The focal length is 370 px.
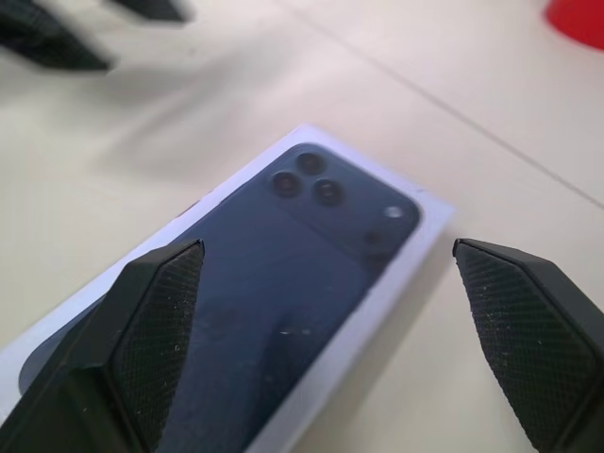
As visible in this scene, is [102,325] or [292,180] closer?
[102,325]

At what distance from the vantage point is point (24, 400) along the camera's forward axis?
0.177 feet

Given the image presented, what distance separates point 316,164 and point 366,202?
0.034 m

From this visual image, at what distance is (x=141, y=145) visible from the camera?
233 millimetres

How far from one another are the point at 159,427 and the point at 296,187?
13.1 cm

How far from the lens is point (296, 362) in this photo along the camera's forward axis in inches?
5.32

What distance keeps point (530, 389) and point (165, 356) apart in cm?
7.1

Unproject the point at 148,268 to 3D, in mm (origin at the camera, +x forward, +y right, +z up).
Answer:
(74, -30, -9)

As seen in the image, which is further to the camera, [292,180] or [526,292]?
[292,180]

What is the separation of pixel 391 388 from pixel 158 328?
10.8 cm

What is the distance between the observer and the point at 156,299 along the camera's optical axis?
0.229ft

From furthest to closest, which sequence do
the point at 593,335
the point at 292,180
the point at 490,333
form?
the point at 292,180
the point at 490,333
the point at 593,335

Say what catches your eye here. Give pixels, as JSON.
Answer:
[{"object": "lid", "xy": [264, 274]}]

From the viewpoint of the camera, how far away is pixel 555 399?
6.4cm

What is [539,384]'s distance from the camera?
0.222ft

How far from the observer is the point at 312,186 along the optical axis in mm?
186

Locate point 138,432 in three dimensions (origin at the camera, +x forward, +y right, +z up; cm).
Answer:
(6.2, -2.7, -3.5)

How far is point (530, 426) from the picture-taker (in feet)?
0.230
